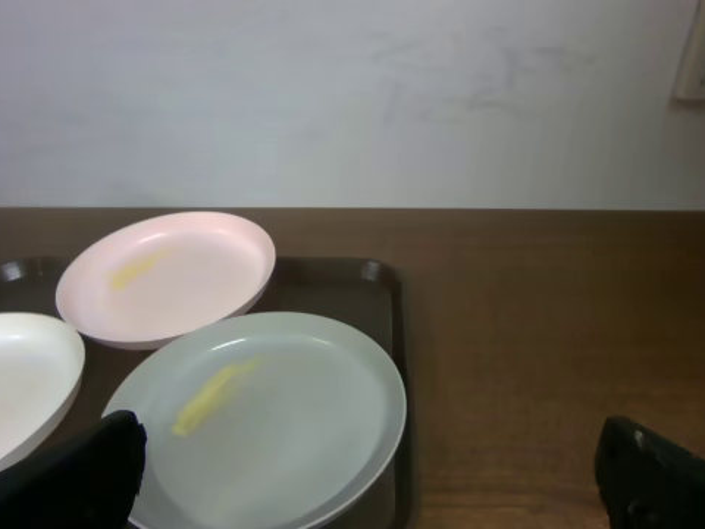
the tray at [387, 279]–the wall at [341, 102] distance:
0.234 m.
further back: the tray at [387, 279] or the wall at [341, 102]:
The wall.
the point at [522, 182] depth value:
0.599 m.
